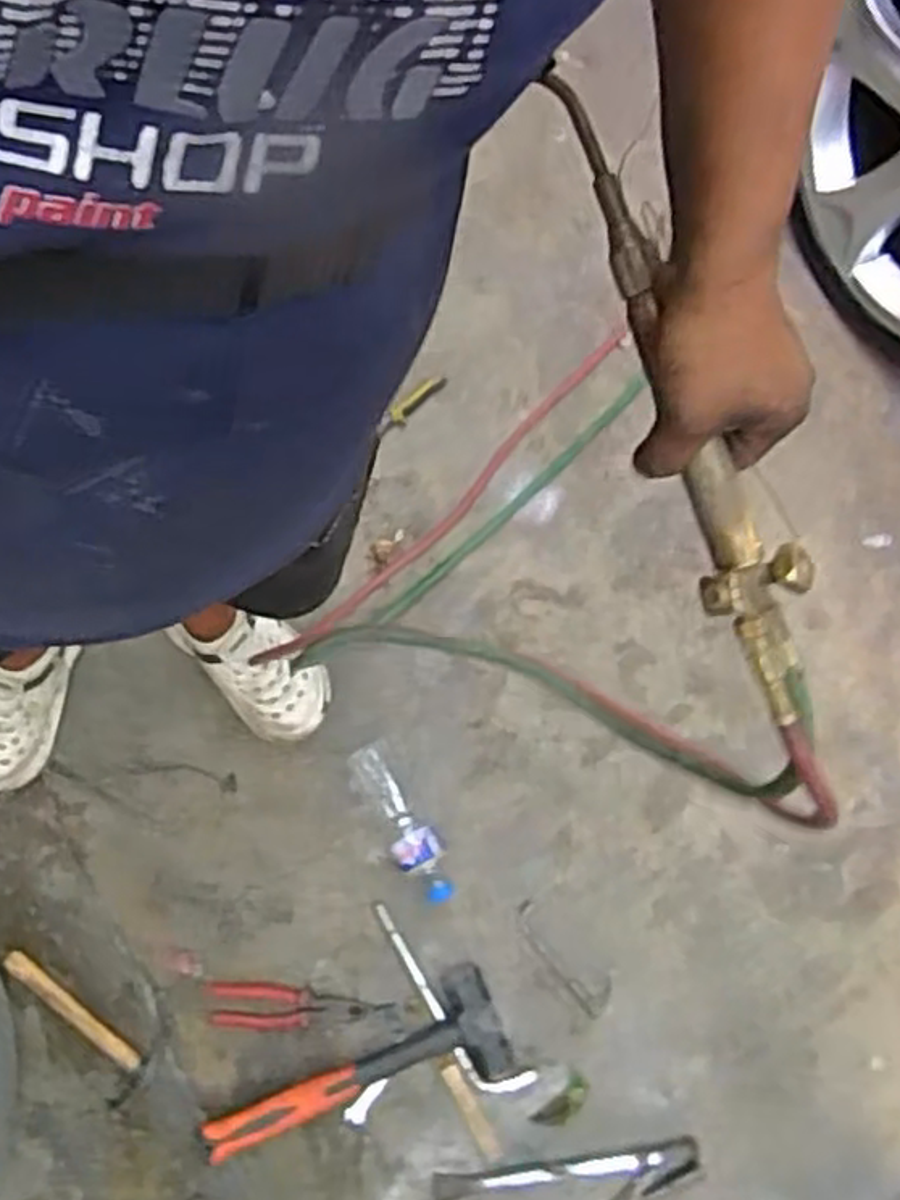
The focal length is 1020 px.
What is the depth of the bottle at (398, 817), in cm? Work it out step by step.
Opposite edges: (363, 747), (441, 903)
True size across the view: about 22.7 cm
Size in pixels = sqrt((441 - 363)^2 + (903 - 747)^2) = 174 px
Distance = focal length * true size / size in pixels = 1020 * 22.7 / 174 = 133.1 cm
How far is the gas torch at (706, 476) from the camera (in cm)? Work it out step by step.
Opposite edges: (567, 79), (785, 730)
True size across the view: about 38.4 cm
Size in pixels = sqrt((785 - 567)^2 + (730 - 79)^2) = 687 px
Distance = focal length * true size / size in pixels = 1020 * 38.4 / 687 = 57.0 cm
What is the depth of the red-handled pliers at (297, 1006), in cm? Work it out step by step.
Opposite edges: (205, 1007), (394, 1007)
True size across the view: about 23.7 cm
Size in pixels = 394 - 205 = 189 px
Distance = focal length * true size / size in pixels = 1020 * 23.7 / 189 = 127.9 cm
